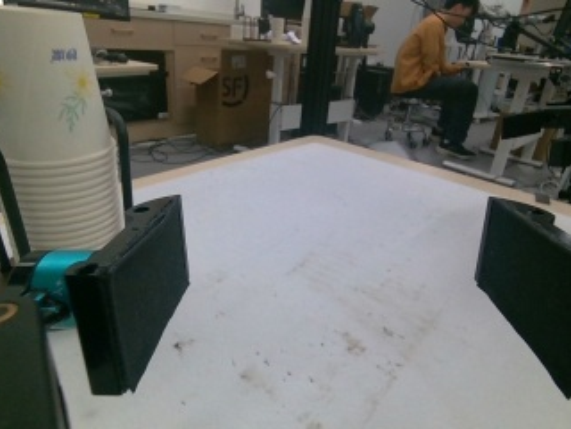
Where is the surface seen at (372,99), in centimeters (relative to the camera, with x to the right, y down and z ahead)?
(95.4, -126.4, 421.8)

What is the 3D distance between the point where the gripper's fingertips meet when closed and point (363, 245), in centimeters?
28.3

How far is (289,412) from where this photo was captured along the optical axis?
0.704ft

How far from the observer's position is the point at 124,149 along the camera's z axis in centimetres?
26.0

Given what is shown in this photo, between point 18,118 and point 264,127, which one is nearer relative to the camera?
point 18,118

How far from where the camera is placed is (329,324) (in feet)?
0.920

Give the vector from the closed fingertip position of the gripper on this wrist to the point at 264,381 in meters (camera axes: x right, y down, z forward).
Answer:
(-0.026, 0.093, 0.119)

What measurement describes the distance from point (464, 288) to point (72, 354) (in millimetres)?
303

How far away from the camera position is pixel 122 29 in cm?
238.6

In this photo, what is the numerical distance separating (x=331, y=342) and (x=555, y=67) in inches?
64.01

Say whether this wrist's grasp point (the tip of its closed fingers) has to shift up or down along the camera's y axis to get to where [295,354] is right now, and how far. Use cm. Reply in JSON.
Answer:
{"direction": "down", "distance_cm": 8.4}

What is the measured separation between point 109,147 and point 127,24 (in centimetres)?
255.5

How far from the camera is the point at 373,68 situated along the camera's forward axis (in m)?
4.275

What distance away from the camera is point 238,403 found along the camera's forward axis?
0.716 feet

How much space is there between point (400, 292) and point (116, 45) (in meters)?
2.613

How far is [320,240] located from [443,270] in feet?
0.395

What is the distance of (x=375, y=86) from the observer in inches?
164.38

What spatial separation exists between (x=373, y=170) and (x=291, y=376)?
42.2 cm

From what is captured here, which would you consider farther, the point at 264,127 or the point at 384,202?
the point at 264,127

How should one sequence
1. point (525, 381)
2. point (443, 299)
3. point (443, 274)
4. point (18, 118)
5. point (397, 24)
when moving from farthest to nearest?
point (397, 24)
point (443, 274)
point (443, 299)
point (525, 381)
point (18, 118)

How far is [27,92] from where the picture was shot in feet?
0.706

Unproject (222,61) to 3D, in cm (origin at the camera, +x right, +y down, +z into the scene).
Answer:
(-39.6, -96.1, 244.9)

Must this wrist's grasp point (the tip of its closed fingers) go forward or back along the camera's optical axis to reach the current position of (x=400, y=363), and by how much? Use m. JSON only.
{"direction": "forward", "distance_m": 0.138}

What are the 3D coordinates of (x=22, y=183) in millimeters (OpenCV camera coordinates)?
(-156, -19, 233)

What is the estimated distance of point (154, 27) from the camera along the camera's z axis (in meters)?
2.511

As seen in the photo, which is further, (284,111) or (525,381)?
(284,111)

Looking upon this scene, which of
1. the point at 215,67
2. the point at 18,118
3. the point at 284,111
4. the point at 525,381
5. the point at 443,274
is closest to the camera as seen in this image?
the point at 18,118
